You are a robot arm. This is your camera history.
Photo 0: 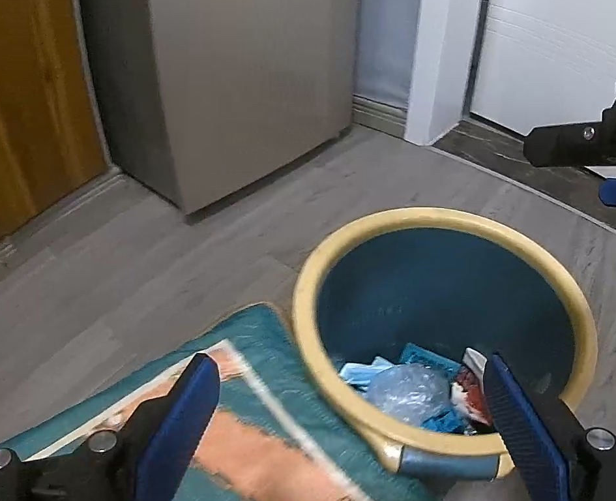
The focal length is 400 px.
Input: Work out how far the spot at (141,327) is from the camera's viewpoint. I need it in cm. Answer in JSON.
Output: {"estimate_cm": 62.5}
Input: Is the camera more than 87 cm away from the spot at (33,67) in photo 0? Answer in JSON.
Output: {"estimate": false}
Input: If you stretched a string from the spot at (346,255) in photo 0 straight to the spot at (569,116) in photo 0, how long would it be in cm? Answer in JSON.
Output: {"estimate_cm": 106.4}
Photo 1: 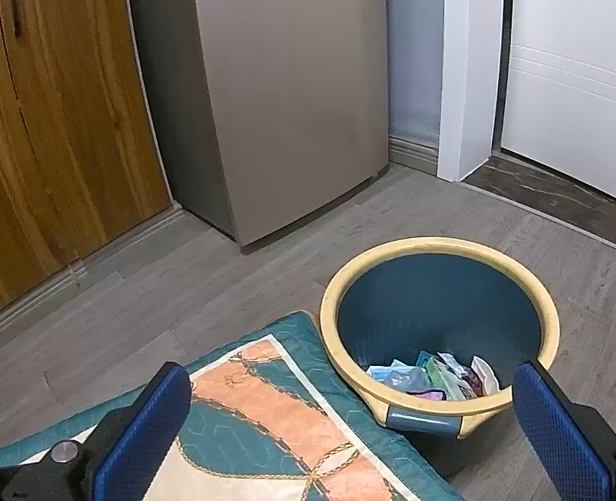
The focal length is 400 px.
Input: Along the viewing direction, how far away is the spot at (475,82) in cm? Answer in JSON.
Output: {"estimate_cm": 102.1}
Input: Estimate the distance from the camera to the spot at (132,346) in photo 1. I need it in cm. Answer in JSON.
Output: {"estimate_cm": 76.6}
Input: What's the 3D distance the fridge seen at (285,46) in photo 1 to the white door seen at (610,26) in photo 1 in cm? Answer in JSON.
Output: {"estimate_cm": 95.0}
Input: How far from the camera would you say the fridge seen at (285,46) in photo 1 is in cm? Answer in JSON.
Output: {"estimate_cm": 78.8}
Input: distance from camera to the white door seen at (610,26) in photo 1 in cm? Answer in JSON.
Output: {"estimate_cm": 78.7}
